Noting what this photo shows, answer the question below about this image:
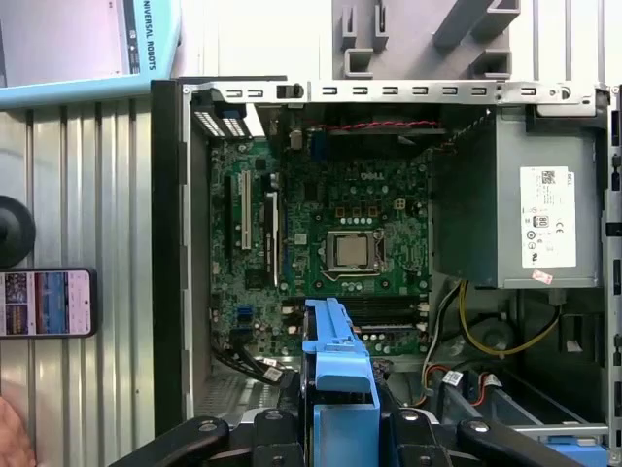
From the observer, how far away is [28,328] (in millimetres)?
430

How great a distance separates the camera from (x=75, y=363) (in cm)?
44.3

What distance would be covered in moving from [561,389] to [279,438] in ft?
1.201

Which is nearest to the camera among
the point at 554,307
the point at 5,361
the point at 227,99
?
the point at 227,99

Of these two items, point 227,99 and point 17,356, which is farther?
point 17,356

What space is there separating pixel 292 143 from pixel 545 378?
0.353 metres

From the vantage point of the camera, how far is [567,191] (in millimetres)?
295

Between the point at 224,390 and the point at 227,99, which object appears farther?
the point at 224,390

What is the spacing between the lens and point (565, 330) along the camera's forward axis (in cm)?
29.8

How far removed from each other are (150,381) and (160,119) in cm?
31.4

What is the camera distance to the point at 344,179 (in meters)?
0.433

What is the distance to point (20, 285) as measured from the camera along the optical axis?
1.411ft

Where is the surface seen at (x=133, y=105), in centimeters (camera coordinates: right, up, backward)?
(-20.7, 15.4, -44.4)

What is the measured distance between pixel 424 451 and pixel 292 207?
0.353 m

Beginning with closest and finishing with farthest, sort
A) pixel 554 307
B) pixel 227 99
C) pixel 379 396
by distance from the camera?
pixel 379 396, pixel 227 99, pixel 554 307

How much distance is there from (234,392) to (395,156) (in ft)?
0.933

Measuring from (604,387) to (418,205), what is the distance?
0.748 feet

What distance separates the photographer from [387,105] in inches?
11.06

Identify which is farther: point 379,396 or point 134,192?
point 134,192

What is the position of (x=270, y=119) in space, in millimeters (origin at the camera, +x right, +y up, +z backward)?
(-38, 111, -361)

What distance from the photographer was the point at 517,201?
0.294 meters

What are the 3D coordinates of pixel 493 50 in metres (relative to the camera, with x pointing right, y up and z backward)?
(0.194, 0.200, -0.406)

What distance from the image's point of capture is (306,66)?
44.6cm
